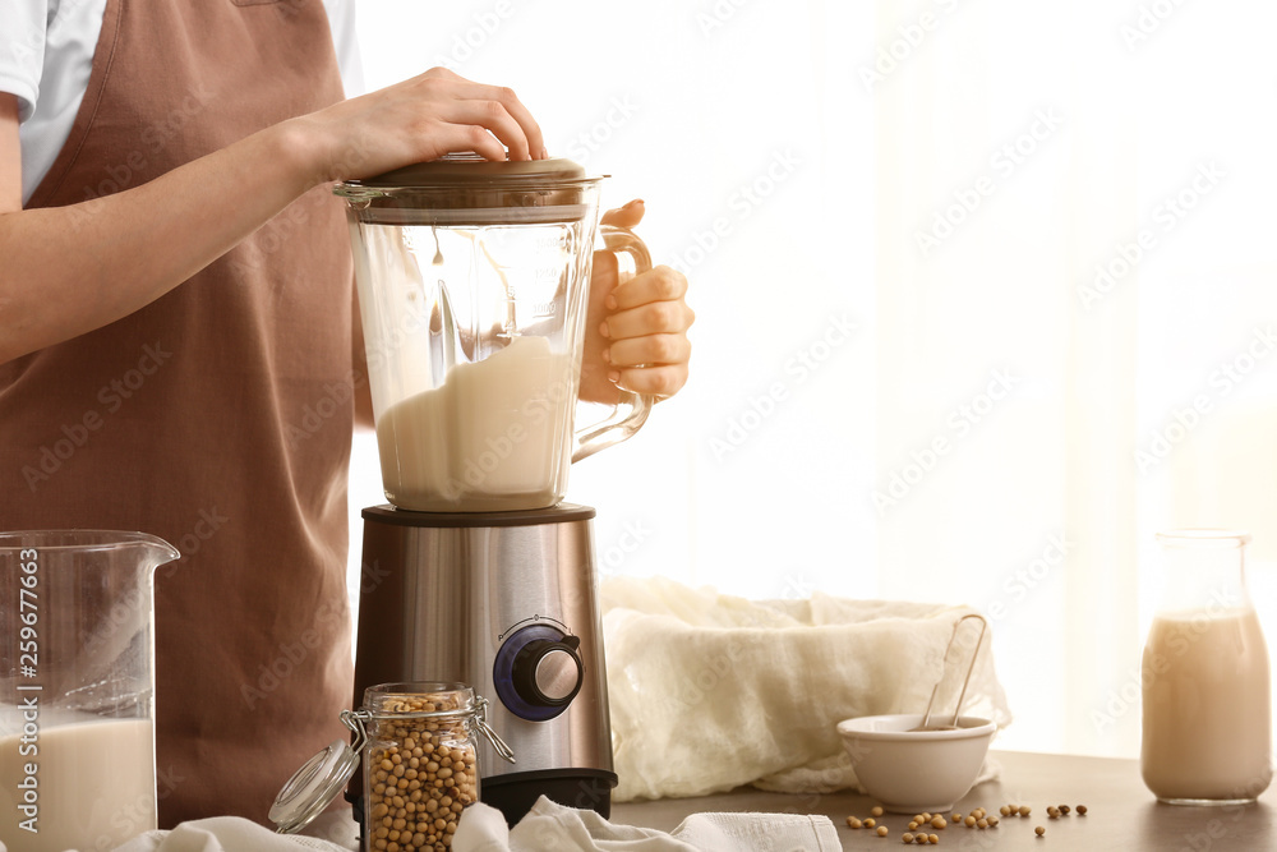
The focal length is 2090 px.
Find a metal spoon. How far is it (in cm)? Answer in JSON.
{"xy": [964, 682], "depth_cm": 137.4}
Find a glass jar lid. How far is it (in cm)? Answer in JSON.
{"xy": [471, 192], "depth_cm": 121.7}
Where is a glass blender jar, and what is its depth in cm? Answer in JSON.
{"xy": [480, 328], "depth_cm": 128.0}
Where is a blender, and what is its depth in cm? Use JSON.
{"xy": [488, 456], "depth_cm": 122.4}
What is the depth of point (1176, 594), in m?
1.33
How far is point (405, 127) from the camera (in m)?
1.18
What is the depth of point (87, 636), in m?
1.12
